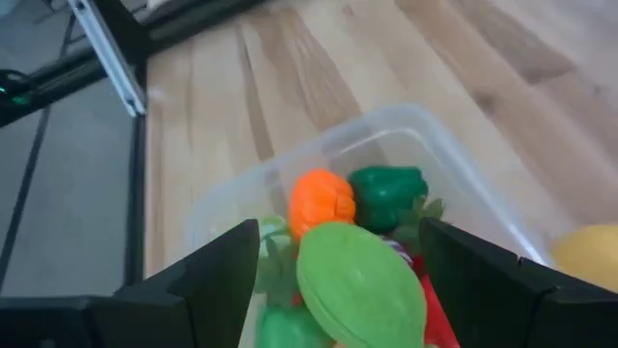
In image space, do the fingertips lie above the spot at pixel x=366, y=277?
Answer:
yes
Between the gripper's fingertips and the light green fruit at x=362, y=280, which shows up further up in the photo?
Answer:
the gripper's fingertips
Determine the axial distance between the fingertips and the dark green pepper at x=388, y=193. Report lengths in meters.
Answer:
0.082
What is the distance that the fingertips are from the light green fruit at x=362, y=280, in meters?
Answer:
0.037
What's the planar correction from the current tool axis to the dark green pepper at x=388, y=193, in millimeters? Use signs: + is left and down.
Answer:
(-38, 22)
